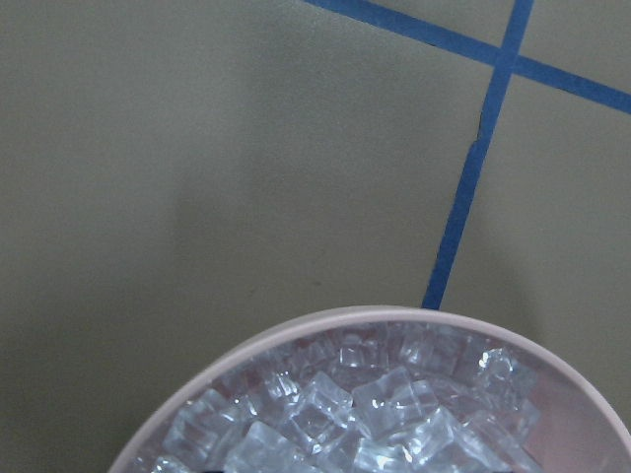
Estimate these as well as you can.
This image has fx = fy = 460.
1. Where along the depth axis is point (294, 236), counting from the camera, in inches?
9.3 inches.
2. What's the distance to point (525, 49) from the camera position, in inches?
9.5 inches.
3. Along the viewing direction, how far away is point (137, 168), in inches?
8.9 inches.
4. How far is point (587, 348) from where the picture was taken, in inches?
10.2 inches.
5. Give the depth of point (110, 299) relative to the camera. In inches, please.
9.0 inches.
